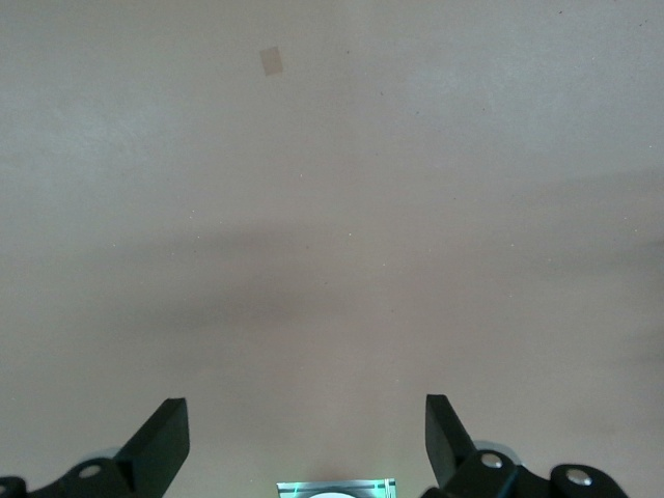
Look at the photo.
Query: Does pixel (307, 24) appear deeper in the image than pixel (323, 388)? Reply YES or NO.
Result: NO
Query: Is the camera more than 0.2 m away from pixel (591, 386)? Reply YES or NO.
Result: YES
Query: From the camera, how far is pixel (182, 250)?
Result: roughly 0.569 m
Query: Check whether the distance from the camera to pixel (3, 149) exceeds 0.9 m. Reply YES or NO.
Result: NO
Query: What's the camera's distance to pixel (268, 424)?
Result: roughly 0.637 m
